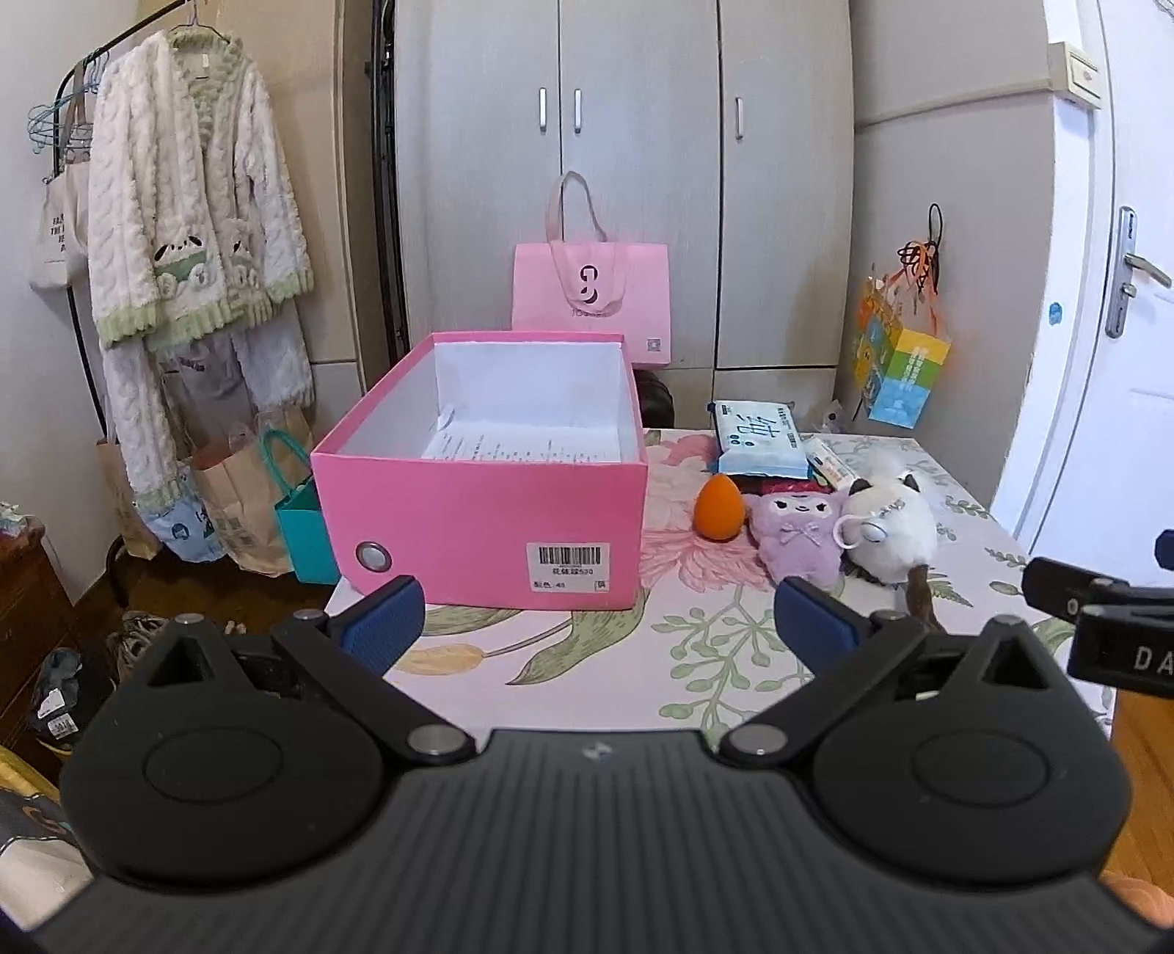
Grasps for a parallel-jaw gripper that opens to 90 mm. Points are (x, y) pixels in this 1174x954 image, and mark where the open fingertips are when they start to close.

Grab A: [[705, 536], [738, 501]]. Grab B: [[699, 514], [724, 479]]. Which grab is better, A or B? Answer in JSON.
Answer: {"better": "A", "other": "blocked"}

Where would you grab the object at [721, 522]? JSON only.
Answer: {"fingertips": [[685, 498], [755, 536]]}

